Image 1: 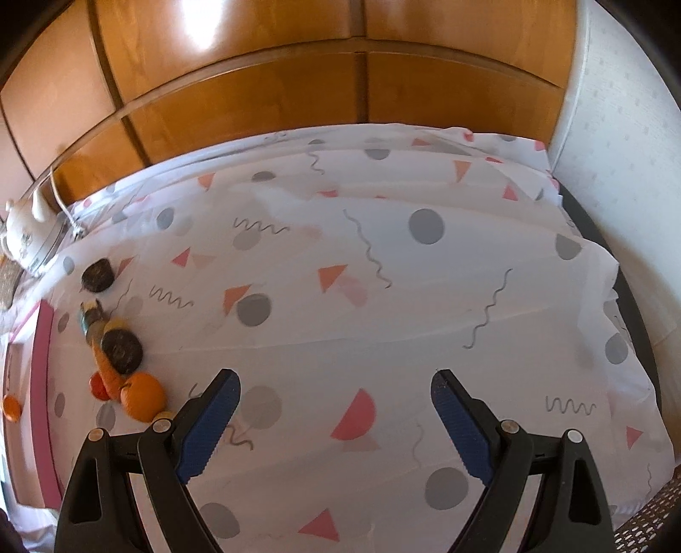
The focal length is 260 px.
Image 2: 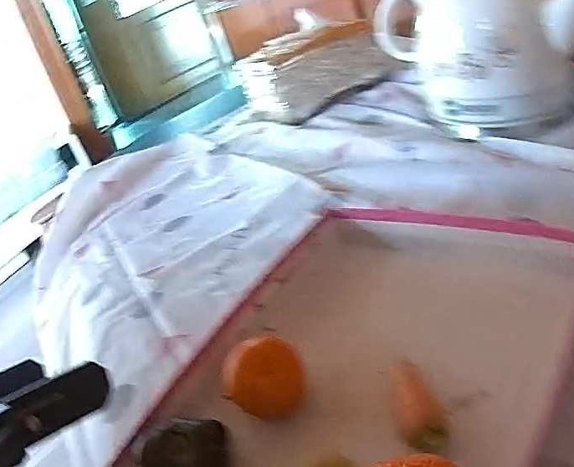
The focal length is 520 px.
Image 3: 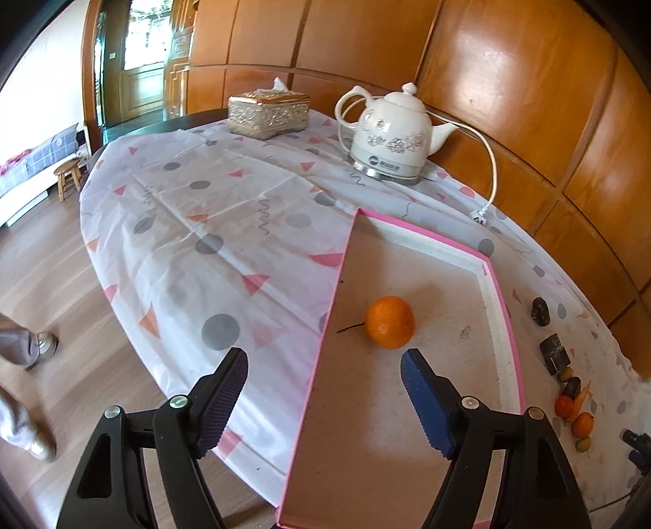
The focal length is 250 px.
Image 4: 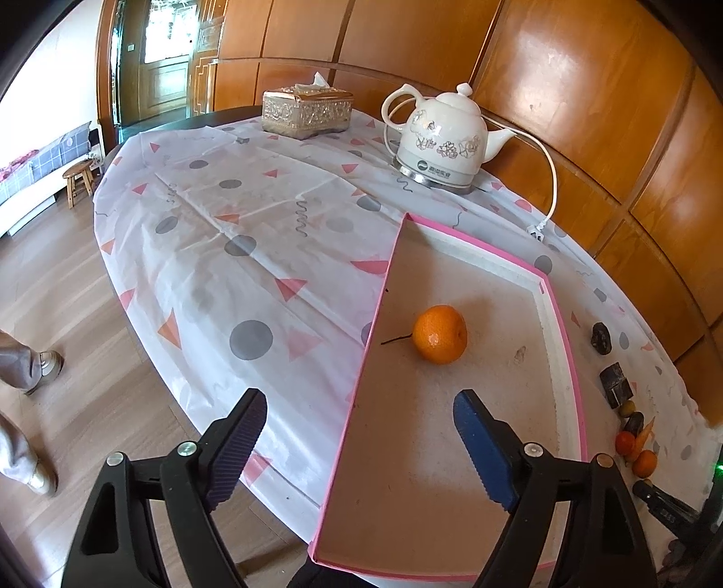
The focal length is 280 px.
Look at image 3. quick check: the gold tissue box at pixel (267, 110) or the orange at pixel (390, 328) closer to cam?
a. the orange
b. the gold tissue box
a
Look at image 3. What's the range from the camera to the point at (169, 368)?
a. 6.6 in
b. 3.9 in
a
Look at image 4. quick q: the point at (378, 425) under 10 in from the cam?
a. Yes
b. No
a
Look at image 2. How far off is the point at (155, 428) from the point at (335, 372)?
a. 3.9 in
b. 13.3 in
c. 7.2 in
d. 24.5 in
a
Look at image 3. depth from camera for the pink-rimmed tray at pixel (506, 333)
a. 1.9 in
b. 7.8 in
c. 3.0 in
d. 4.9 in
b
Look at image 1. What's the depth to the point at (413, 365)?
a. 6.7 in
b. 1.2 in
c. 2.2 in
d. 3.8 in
a
